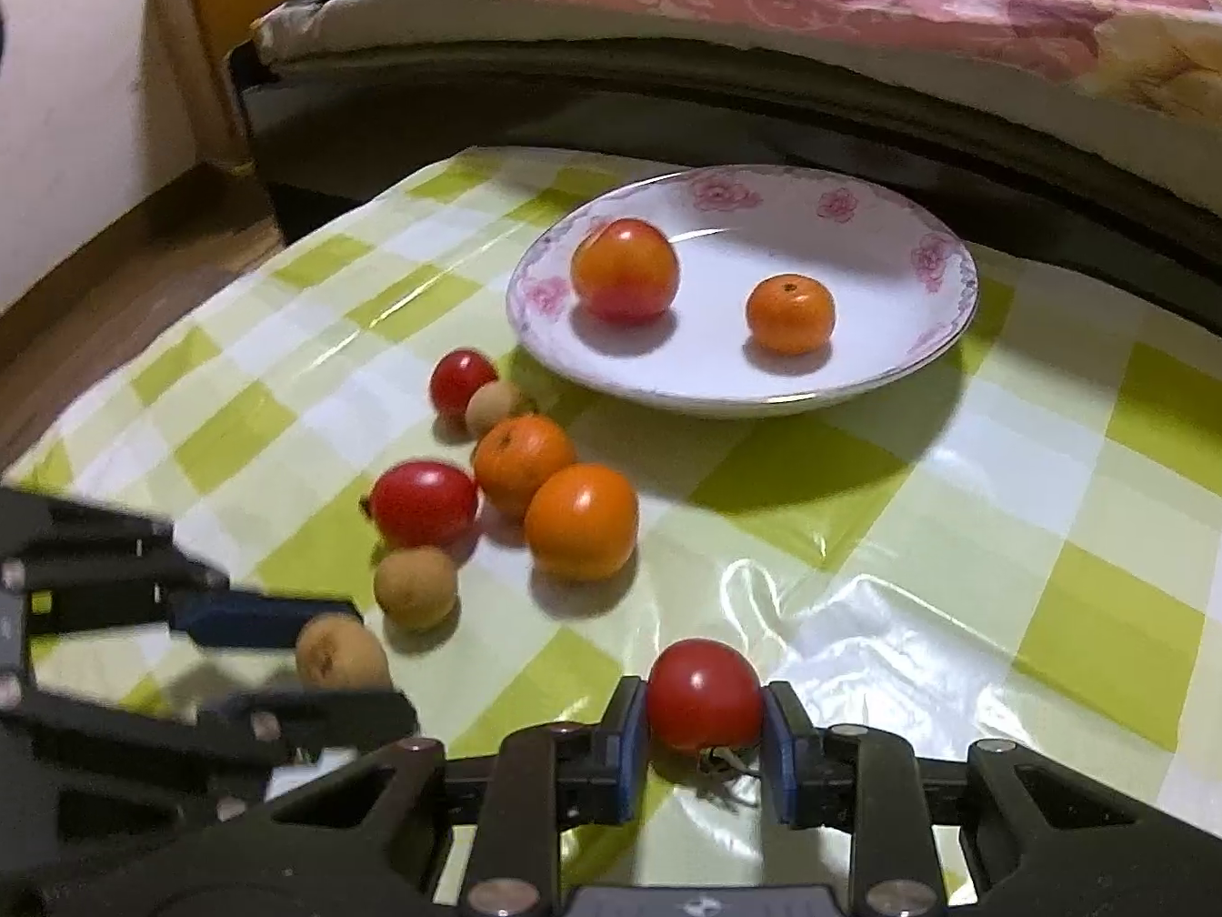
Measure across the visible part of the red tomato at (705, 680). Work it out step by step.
Actual size ≈ 2.4 cm
Endpoints: (705, 639), (705, 750)
Size in the image = 750 - 639 = 111 px
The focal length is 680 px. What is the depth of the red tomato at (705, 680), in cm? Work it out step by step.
Distance = focal length × actual size / size in the image = 680 × 2.4 / 111 = 14.7 cm
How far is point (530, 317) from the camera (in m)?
0.24
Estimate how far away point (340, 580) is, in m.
0.20
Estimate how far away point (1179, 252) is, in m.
0.22
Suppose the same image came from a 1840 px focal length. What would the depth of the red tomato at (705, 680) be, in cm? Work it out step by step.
Distance = focal length × actual size / size in the image = 1840 × 2.4 / 111 = 39.8 cm
